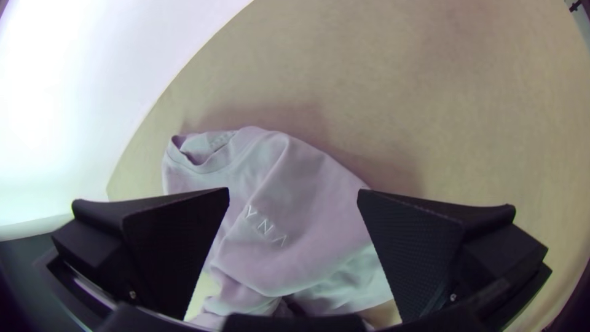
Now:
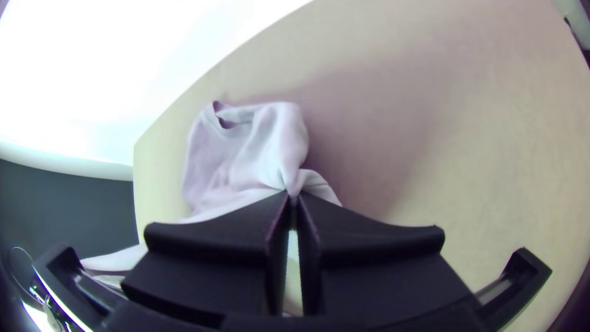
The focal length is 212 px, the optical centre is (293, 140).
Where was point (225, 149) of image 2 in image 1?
hidden
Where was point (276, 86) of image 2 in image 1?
[253, 114]
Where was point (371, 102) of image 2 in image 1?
[392, 127]
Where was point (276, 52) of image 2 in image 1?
[240, 66]
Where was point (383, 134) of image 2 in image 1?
[412, 165]
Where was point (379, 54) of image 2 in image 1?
[390, 57]
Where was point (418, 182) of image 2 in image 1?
hidden
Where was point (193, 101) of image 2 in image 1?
[151, 139]
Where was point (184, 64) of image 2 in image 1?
[129, 98]
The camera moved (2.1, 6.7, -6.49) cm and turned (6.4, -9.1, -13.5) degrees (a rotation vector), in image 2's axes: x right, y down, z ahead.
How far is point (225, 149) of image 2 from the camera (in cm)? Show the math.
Same point in image 1: hidden, so can't triangulate
Depth by eye ≈ 25.6 cm
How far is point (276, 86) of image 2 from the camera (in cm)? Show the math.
Same point in image 1: (253, 114)
Lens distortion: small
With the camera's turn undone = (253, 114) rotated by (-6.4, 9.1, 13.5) degrees = (291, 133)
Shift in y = 133 - 86 = 47 px
Pixels from centre = 133 - 140 = -7 px
Depth = (focal length * move down - pixels from centre * move ahead) / shift = (212 * 6.7 - (-7) * (-6.49)) / 47 = (1420.4 - 45.43) / 47 = 1374.97 / 47 = 29.3 cm
